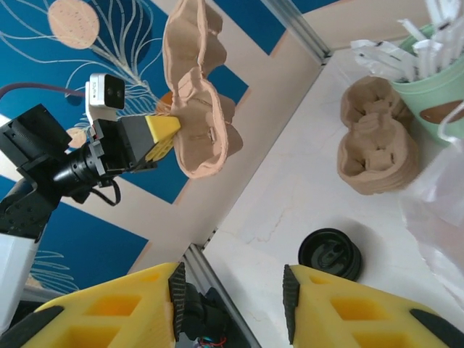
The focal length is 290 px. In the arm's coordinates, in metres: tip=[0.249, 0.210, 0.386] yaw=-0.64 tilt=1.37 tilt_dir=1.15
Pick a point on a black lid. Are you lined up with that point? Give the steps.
Black lid: at (328, 250)
Spot straight below the gripper: below the image
Gap right in the image ≈ -0.126 m
Gap up in the image ≈ 0.204 m
Image right, in the arm's axes = (cos(yaw), sin(yaw)) = (cos(-0.64), sin(-0.64)) = (0.802, -0.597)
Image up, in the arm's axes = (-sin(yaw), cos(yaw)) = (0.597, 0.802)
Move = gap right × image right + gap up × image up = -0.126 × (0.802, -0.597) + 0.204 × (0.597, 0.802) = (0.021, 0.239) m
New position = tip + move = (0.249, 0.210) + (0.021, 0.239) = (0.270, 0.449) m
Distance to move = √(0.021² + 0.239²) = 0.240 m
Lined up (within 0.02 m)? 0.240 ≥ 0.02, so no
